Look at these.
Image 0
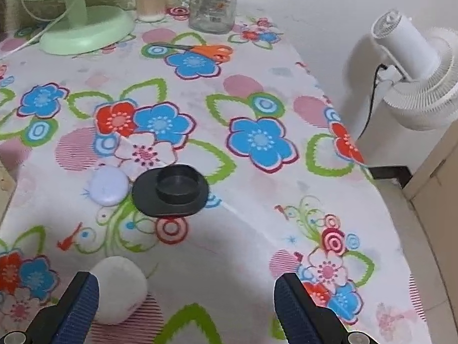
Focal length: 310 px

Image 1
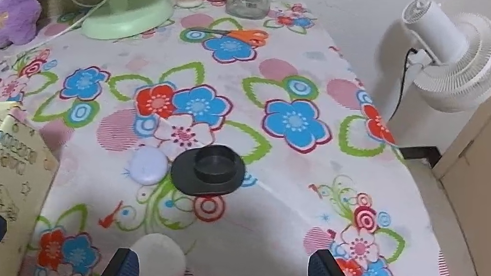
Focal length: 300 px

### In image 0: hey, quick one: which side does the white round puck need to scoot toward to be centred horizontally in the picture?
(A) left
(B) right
(B)

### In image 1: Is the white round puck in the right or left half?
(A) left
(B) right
(A)

